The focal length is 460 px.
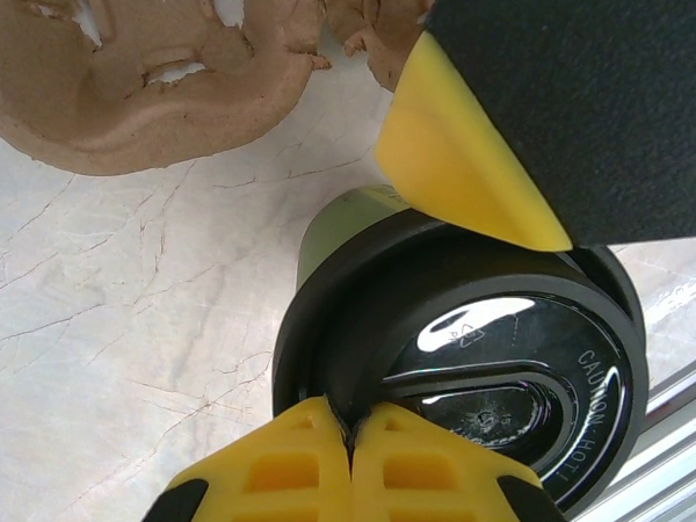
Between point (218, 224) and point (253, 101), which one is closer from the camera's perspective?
point (253, 101)

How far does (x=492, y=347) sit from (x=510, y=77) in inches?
2.15

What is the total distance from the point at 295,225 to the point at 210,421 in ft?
0.34

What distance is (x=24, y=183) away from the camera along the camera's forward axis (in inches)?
6.79

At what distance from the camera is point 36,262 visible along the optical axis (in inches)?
7.18

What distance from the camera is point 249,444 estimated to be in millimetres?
73

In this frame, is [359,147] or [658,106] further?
[359,147]

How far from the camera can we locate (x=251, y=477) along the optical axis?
67 millimetres

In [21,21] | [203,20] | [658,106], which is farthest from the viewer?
[203,20]

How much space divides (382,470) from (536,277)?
0.140 feet

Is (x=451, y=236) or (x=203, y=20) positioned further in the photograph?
(x=203, y=20)

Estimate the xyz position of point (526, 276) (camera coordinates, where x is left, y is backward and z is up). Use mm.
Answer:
(-32, -81, -3)

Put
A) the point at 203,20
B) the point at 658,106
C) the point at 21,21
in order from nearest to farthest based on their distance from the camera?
1. the point at 658,106
2. the point at 21,21
3. the point at 203,20

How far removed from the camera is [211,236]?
0.19 m

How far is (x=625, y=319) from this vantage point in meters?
0.09

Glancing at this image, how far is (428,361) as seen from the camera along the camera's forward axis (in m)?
0.09

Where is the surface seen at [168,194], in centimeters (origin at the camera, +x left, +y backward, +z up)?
(7.2, -18.3, 2.7)

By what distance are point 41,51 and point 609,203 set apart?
6.42 inches

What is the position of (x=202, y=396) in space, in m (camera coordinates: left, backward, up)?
(0.068, -0.214, -0.063)

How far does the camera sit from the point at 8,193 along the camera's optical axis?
0.566 feet

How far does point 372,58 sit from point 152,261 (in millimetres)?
121

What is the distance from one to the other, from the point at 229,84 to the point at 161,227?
6.6cm

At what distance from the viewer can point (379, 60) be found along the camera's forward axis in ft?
0.45
